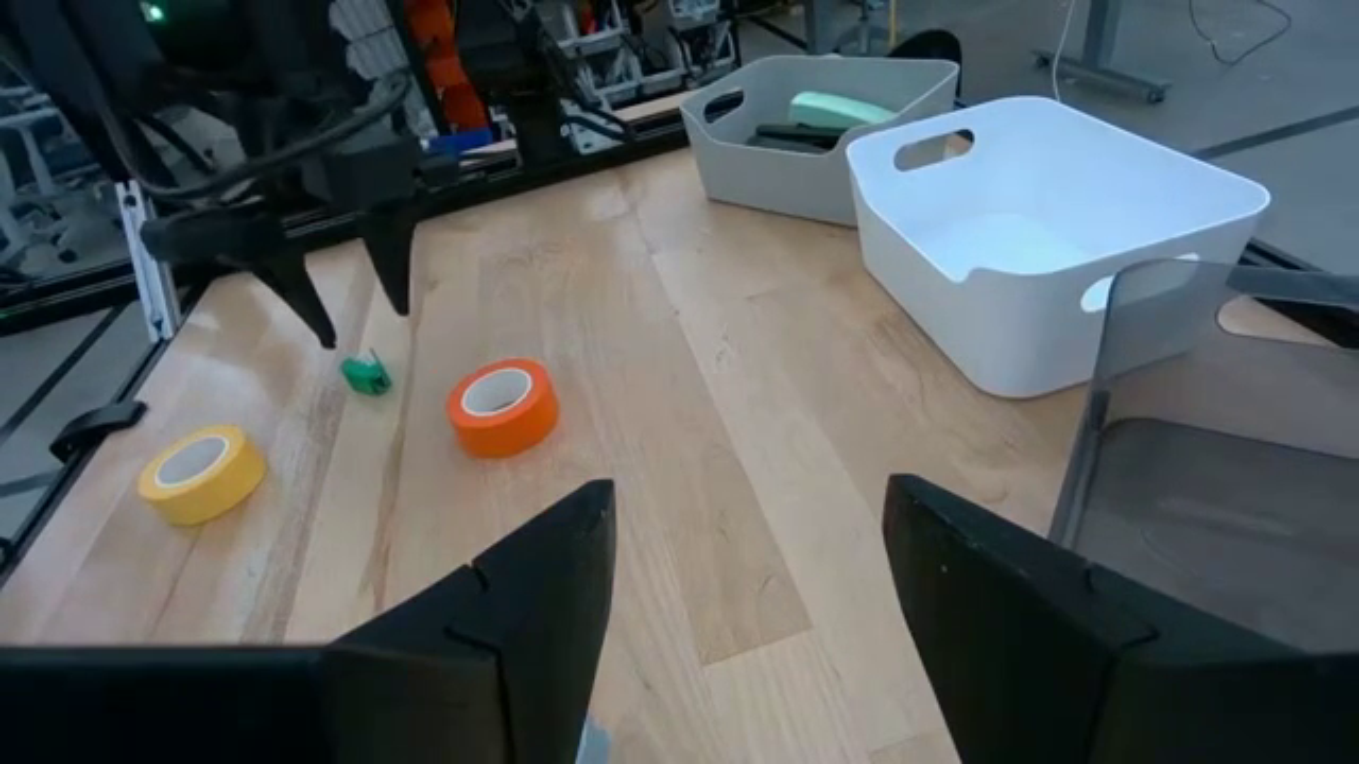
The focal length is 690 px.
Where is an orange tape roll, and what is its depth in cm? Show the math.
Position in the image: (502, 402)
Edges: (458, 432), (551, 385)
Size in the image = √((551 - 458)² + (432 - 385)²) = 104 px
Actual size ≈ 5.8 cm
Depth = focal length · actual size / size in the image = 690 · 5.8 / 104 = 38.5 cm
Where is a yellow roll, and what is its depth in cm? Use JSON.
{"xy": [204, 474], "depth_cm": 38.9}
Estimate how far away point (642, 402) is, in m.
0.407
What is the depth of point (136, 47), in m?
0.294
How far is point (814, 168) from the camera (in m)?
0.491
